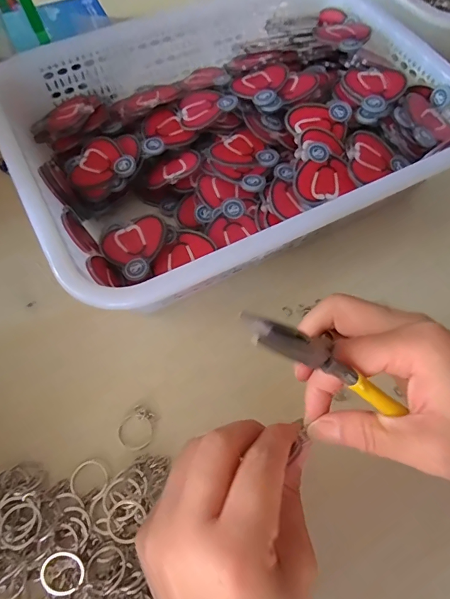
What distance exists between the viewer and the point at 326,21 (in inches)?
16.81

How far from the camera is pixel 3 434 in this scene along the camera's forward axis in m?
0.29

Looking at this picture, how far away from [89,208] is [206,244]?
0.378 feet

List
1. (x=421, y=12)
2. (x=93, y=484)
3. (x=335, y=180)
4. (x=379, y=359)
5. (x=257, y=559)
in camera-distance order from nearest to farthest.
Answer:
(x=257, y=559) < (x=379, y=359) < (x=93, y=484) < (x=335, y=180) < (x=421, y=12)

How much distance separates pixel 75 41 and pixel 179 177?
5.94 inches

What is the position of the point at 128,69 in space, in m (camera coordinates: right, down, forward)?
(-0.092, -0.217, 0.400)

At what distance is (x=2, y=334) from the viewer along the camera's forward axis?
0.32m

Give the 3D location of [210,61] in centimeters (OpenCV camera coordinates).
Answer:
(-1.5, -23.9, 42.7)

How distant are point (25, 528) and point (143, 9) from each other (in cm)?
72.4

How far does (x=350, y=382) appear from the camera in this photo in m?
0.19

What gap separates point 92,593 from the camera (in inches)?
9.44

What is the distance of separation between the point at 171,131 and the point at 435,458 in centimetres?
32.0

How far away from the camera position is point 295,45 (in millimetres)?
397

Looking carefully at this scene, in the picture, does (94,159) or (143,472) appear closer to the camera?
(143,472)

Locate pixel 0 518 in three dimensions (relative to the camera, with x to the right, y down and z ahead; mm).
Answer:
(-138, 135, 256)

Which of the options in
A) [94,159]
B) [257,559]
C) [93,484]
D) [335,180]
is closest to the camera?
[257,559]

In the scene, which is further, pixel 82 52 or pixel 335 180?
pixel 82 52

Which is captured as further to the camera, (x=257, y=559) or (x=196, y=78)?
(x=196, y=78)

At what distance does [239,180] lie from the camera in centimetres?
34.1

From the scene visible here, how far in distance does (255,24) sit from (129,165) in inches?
8.57

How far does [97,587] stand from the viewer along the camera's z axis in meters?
0.24

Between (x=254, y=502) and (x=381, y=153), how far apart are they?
0.924 ft

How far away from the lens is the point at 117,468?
0.913 ft
